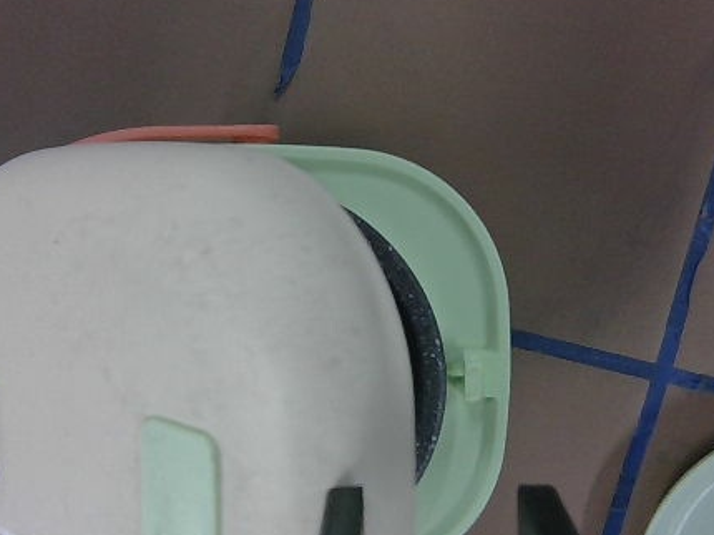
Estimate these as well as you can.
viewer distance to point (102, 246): 19.8cm.
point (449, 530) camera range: 28.9cm.
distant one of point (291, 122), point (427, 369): Point (291, 122).
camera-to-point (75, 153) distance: 22.0cm.
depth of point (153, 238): 18.6cm.
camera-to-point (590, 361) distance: 43.5cm.
